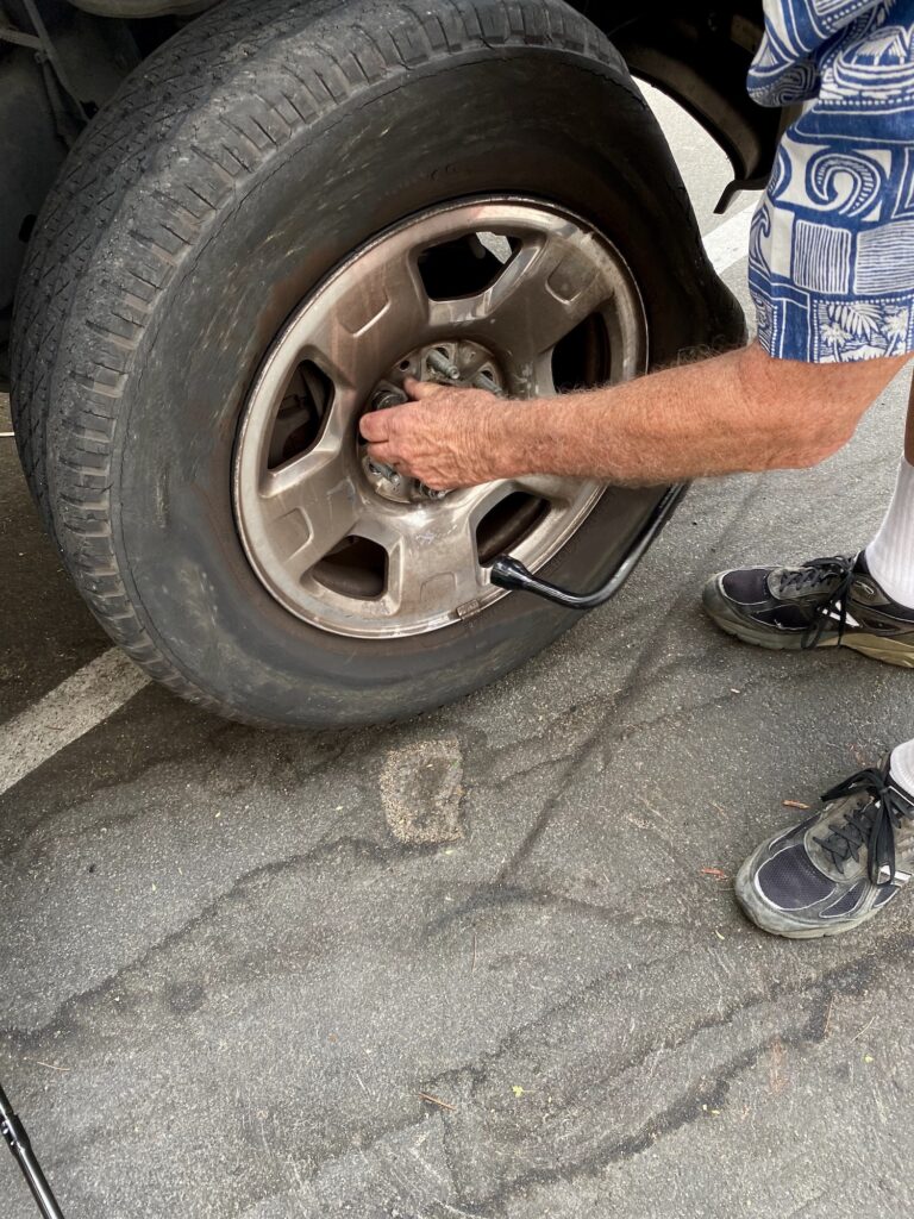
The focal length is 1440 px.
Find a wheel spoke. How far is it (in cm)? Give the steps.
Location: (534, 297)
Edges: (455, 332), (602, 254)
Span in the image = sqrt((602 - 455)**2 + (332 - 254)**2) = 166 px
Real span ~ 15.6 cm
Distance = focal length * real span / span in the image = 1440 * 15.6 / 166 = 135.3 cm
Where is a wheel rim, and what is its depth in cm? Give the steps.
Location: (383, 338)
Edges: (292, 612), (562, 213)
Span in the image = sqrt((562 - 292)**2 + (612 - 213)**2) = 482 px
Real span ~ 45.3 cm
Distance = focal length * real span / span in the image = 1440 * 45.3 / 482 = 135.3 cm
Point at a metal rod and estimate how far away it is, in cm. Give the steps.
Location: (615, 580)
Edges: (501, 588), (687, 488)
Span in the image = sqrt((687 - 501)**2 + (588 - 488)**2) = 211 px
Real span ~ 21.3 cm
Distance = focal length * real span / span in the image = 1440 * 21.3 / 211 = 145.4 cm
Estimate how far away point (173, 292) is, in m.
1.142
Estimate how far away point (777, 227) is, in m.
1.094
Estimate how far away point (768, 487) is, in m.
1.884
